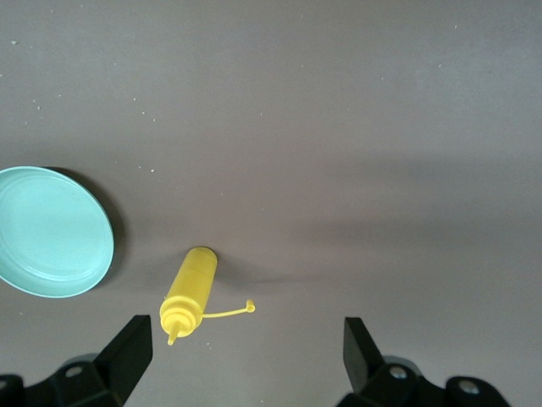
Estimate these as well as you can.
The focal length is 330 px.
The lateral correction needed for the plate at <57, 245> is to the left.
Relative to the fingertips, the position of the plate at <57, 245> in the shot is higher.
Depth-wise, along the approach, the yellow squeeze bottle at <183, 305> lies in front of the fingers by 18.5cm.
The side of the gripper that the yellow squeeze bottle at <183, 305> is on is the left.
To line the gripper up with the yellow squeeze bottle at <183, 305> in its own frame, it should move 8.5cm left and 7.2cm down.
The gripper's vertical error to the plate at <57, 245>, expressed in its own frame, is 3.8cm down.
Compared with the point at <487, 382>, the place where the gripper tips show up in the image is higher.
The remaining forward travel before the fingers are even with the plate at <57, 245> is 32.2cm.
